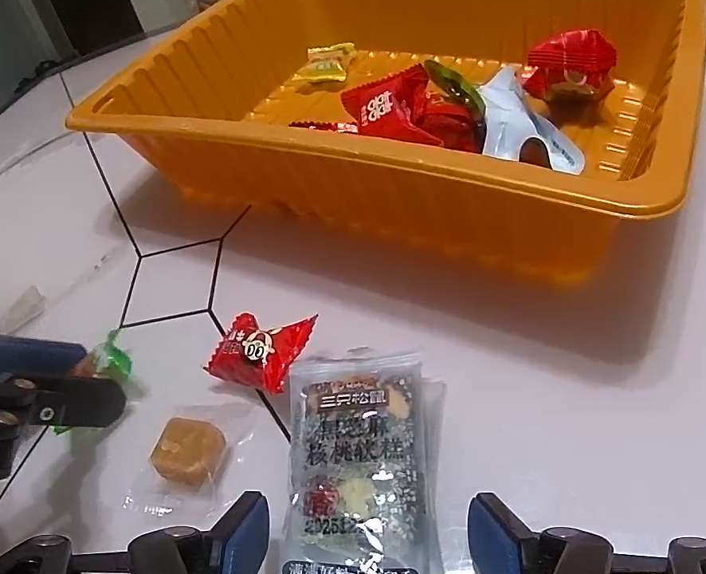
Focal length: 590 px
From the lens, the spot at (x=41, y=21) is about 2612mm away.
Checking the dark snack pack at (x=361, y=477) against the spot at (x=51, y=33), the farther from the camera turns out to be the spot at (x=51, y=33).
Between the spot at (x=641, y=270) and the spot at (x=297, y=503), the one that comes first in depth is the spot at (x=297, y=503).
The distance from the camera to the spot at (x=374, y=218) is 244mm.
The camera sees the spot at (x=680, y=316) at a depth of 197mm.
